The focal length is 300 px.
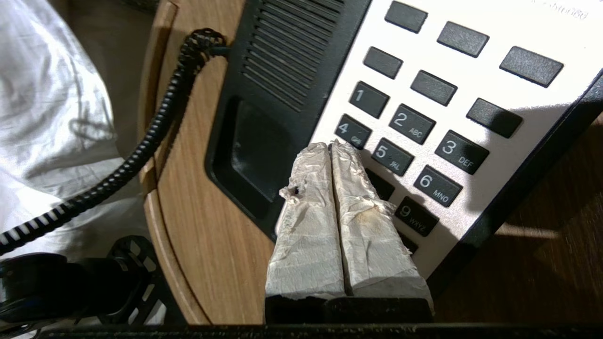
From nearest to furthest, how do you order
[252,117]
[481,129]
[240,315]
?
[481,129]
[252,117]
[240,315]

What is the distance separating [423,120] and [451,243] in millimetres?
47

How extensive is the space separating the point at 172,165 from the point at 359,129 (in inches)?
8.01

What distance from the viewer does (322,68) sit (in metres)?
0.131

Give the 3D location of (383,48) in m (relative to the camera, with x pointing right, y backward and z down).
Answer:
(0.031, -0.116, -0.047)

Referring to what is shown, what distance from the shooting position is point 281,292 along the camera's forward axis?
0.070m

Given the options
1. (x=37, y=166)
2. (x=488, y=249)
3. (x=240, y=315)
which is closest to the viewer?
(x=488, y=249)

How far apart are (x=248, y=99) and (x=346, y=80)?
2.36 inches

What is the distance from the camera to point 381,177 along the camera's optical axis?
0.411ft

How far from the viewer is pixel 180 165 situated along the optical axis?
266mm

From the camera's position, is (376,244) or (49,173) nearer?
(376,244)

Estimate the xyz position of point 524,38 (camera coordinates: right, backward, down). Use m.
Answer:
(0.067, -0.090, -0.040)

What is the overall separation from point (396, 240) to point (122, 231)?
2.032 feet

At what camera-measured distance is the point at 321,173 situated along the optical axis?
0.102m

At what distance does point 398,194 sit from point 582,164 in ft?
0.247

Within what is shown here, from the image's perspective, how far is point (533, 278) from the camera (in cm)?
13.2

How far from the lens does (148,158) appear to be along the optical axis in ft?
0.862

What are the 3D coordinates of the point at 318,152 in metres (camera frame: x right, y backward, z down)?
(0.006, -0.111, -0.007)

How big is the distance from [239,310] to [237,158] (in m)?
0.125

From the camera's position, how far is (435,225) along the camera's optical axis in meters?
0.115

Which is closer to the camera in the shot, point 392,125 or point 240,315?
point 392,125

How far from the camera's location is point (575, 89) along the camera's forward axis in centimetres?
8.5

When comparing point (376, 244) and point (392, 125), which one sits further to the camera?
point (392, 125)
